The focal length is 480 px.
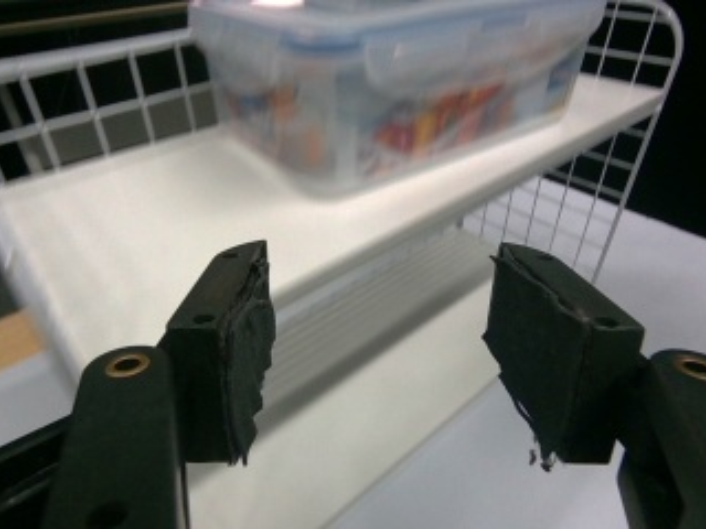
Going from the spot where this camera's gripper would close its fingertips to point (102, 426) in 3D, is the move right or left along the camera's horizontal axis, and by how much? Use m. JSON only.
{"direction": "left", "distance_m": 0.036}

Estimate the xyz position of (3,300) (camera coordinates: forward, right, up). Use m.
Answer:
(1.446, -1.089, -0.113)

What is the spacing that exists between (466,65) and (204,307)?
180mm

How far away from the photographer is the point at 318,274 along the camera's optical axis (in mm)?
174

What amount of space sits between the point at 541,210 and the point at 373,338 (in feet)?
1.046

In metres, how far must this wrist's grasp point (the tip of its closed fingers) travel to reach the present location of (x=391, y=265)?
0.364

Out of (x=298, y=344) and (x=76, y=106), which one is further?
(x=76, y=106)

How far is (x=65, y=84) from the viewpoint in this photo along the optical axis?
1603 millimetres

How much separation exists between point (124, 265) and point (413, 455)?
0.234 m

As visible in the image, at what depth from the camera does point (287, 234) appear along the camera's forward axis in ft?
0.632

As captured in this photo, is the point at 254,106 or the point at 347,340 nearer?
the point at 254,106

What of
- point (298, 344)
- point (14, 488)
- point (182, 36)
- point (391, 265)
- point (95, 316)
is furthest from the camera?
point (391, 265)

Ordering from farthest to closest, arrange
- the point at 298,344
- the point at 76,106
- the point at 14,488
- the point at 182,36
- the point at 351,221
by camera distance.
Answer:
the point at 76,106
the point at 298,344
the point at 182,36
the point at 351,221
the point at 14,488

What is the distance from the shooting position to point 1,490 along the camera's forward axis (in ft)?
0.198

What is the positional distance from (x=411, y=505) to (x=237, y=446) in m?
0.262

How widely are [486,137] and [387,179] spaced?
0.067 meters

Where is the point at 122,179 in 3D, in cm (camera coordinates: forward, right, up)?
(23.4, -11.5, 4.2)

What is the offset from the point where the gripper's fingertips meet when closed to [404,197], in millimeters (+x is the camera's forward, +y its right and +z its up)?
(104, 17, 38)

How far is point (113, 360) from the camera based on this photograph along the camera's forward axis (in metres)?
0.069

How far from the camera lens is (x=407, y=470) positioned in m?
0.321

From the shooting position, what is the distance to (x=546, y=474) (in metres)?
0.319

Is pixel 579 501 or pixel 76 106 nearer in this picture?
pixel 579 501

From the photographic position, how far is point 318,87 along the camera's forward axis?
0.181 meters

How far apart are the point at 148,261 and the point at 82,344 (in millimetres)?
44

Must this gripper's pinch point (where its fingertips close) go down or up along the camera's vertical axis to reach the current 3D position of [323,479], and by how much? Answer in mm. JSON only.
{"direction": "down", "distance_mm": 129}

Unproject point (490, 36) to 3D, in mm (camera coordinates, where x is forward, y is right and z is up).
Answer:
(208, 59, 99)

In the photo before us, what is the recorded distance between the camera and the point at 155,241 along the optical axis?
19.0 centimetres
